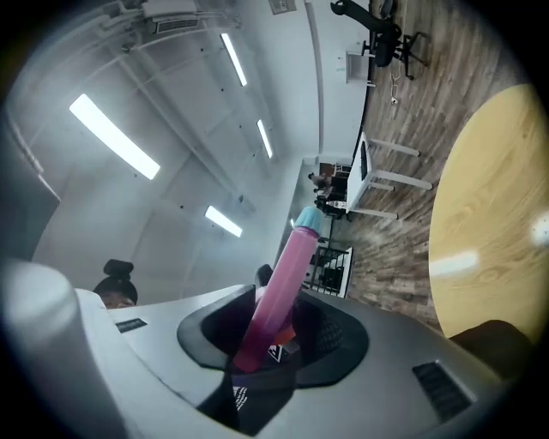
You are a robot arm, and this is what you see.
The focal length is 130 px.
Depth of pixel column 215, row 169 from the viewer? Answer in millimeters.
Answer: approx. 2988 millimeters
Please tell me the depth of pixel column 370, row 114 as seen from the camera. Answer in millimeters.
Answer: approx. 2665 millimeters
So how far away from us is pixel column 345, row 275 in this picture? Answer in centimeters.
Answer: approx. 353.1 centimeters
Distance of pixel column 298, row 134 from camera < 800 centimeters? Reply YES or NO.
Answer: YES
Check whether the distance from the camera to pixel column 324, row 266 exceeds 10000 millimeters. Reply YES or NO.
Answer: NO
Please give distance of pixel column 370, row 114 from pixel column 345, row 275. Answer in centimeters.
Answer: approx. 491.9 centimeters
